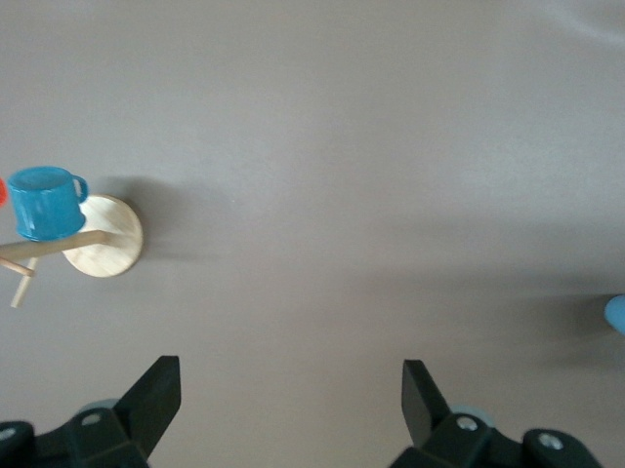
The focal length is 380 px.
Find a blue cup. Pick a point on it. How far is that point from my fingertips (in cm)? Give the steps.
Where the fingertips would meet: pixel (291, 381), depth ≈ 16.4 cm
Blue cup: pixel (46, 197), depth ≈ 43.5 cm
Forward = object depth - fingertip depth = 43.5 - 16.4 = 27.1 cm
Right of the fingertips ≈ -30.2 cm
Down from the fingertips ≈ -11.0 cm
Distance = √(forward² + right² + down²) = √(27.1² + (-30.2)² + (-11.0)²) = 42.0 cm
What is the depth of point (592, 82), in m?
0.552
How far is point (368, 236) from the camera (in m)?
0.588
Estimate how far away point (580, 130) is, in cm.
56.0
